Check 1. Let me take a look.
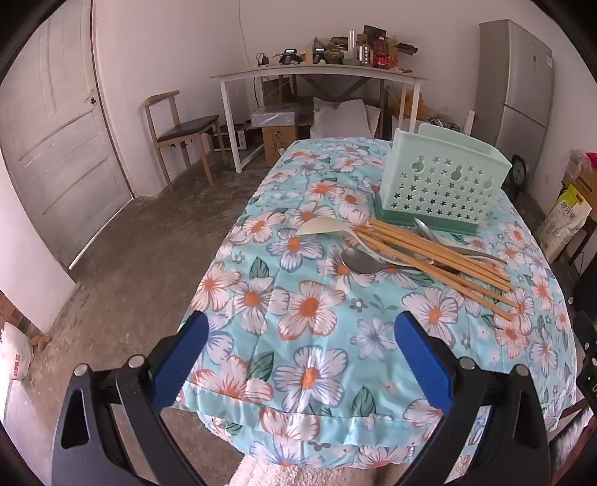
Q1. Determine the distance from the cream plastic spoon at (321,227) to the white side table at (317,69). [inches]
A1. 43.3

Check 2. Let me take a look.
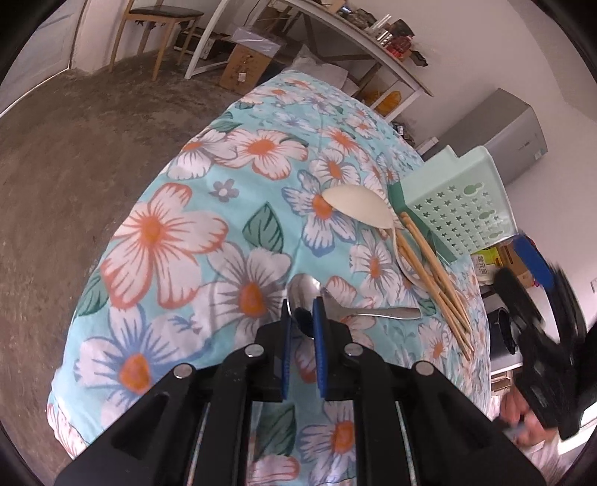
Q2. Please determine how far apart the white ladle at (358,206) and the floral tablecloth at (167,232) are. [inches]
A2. 5.2

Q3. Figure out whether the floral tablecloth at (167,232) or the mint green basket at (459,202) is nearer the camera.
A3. floral tablecloth

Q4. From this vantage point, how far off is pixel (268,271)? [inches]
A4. 4.6

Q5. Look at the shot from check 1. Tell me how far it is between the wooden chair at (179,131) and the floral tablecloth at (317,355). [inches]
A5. 60.2

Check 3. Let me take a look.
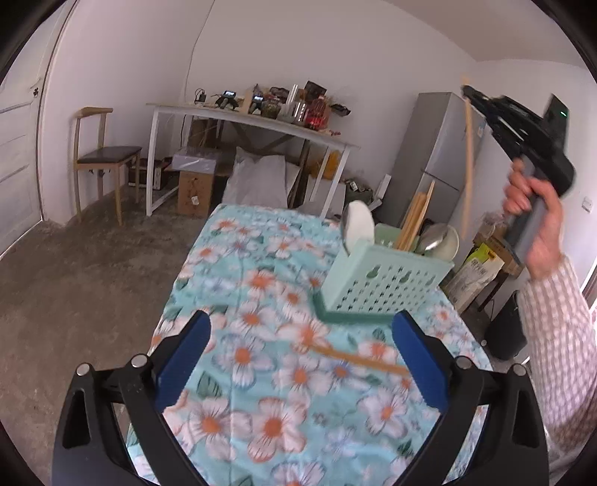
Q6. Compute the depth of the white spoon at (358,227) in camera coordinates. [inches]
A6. 10.1

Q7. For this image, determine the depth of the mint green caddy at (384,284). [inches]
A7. 11.5

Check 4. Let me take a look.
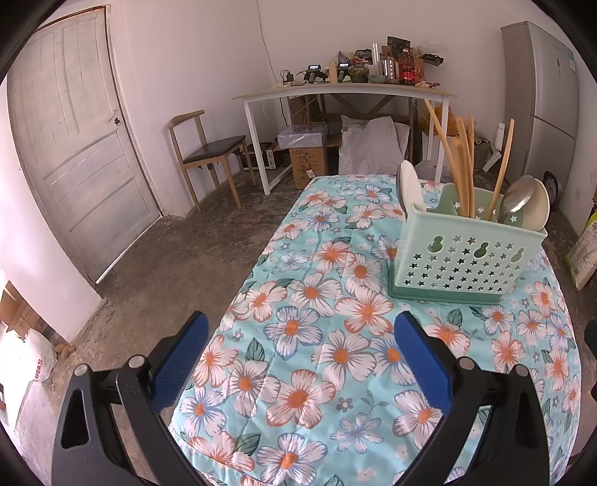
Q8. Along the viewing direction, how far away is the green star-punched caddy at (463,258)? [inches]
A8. 7.9

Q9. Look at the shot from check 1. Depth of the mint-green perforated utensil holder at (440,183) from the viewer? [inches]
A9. 9.8

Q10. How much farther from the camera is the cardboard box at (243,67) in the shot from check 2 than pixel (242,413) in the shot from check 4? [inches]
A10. 30.7

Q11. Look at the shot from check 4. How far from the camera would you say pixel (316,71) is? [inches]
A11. 47.1

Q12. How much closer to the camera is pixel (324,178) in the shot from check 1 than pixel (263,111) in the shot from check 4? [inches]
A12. 66.0

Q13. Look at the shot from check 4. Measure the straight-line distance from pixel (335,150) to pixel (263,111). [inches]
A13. 44.6

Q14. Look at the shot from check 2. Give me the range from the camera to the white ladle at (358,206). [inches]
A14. 6.6

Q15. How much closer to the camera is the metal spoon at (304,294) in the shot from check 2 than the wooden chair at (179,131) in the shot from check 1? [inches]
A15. 41.8

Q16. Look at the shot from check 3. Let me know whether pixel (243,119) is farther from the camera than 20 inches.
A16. Yes.

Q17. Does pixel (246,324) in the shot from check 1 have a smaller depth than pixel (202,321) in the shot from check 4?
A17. No.

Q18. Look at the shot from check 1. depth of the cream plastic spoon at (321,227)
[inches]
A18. 10.2

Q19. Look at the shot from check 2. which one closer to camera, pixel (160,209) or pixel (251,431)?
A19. pixel (251,431)

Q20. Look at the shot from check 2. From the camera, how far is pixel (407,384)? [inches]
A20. 2.3

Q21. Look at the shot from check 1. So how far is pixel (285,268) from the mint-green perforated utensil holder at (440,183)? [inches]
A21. 8.9

